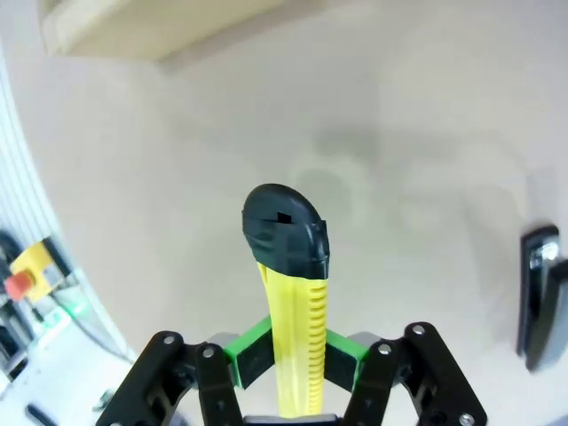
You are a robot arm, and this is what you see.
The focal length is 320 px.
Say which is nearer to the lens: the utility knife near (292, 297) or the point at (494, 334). utility knife near (292, 297)
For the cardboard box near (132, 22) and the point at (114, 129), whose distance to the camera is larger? point at (114, 129)
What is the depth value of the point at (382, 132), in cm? 17
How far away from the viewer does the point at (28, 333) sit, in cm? 50
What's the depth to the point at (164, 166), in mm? 195
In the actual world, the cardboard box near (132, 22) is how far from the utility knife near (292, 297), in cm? 12
